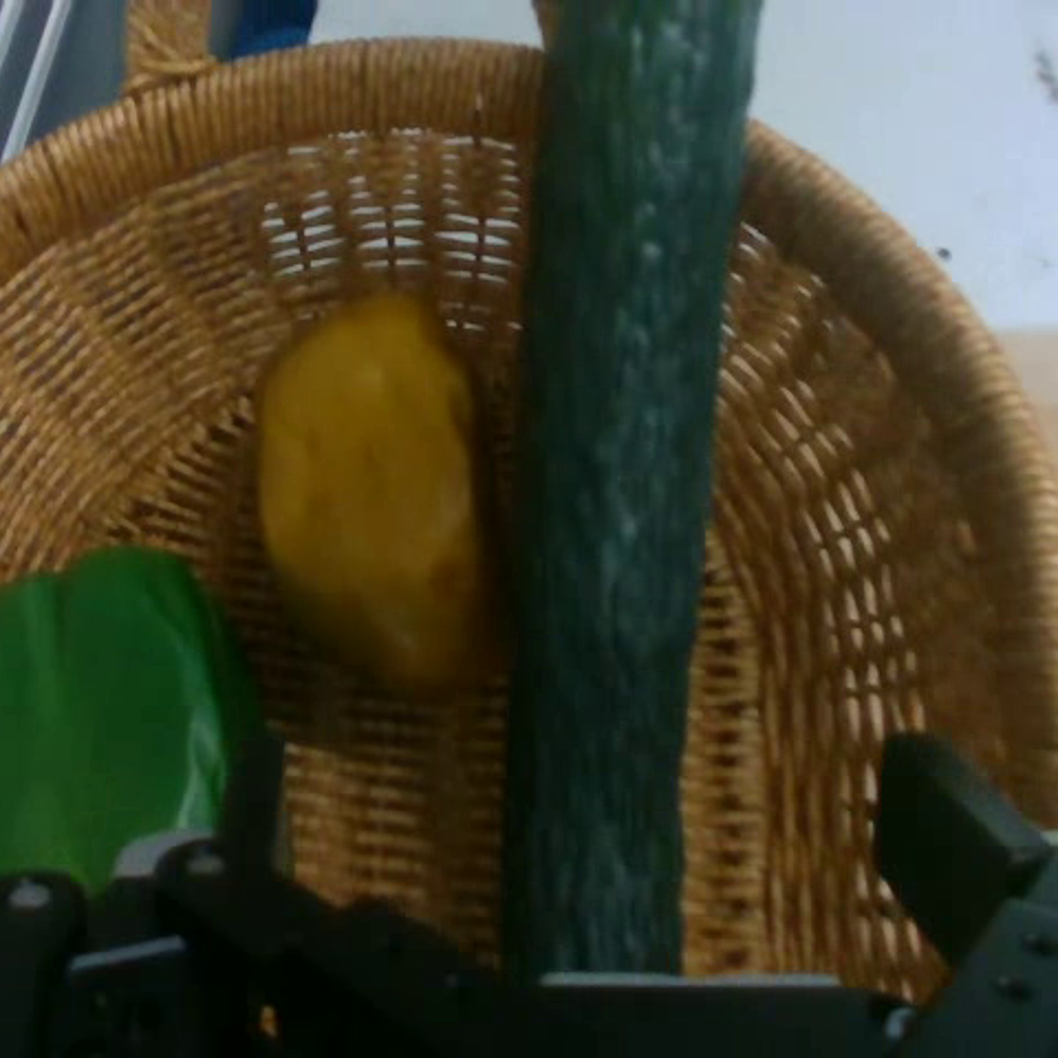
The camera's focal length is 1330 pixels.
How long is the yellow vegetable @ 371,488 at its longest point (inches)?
close to 3.5 in

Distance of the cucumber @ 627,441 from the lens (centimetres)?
Looks like 23.8 cm.

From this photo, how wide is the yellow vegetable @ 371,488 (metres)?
I'd put it at 0.048 m.

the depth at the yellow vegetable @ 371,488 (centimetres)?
It's roughly 27.9 cm from the lens.

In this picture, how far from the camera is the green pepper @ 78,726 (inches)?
Maybe 10.1 in.

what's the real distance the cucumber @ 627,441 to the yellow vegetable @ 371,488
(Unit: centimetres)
Just about 6.2 cm.

